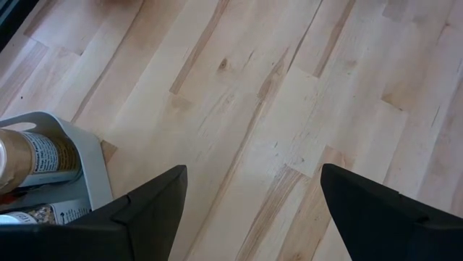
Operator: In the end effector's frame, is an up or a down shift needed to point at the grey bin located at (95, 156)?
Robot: down
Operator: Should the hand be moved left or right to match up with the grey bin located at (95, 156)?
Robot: left
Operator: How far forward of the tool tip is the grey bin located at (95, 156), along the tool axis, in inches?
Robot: 6.0
